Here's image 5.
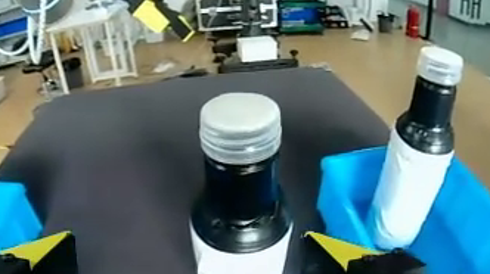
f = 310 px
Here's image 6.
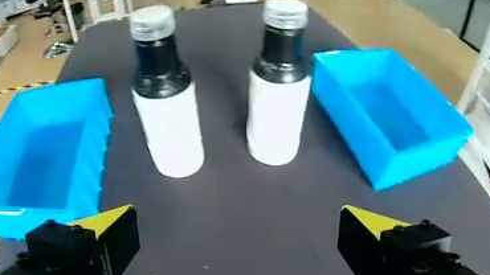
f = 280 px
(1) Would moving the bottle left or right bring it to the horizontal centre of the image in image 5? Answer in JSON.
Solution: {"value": "left"}
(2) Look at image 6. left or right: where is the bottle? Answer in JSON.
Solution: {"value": "left"}
